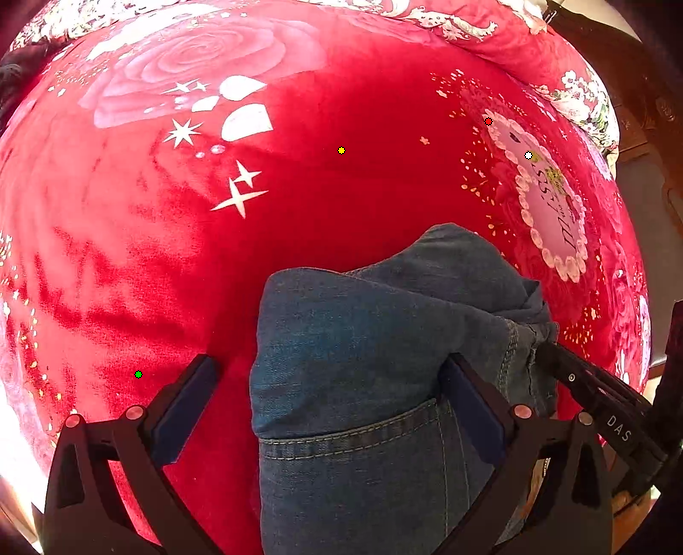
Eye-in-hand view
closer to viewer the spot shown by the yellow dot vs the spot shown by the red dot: the spot shown by the yellow dot
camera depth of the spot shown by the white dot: 226 mm
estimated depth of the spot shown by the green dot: 94 mm
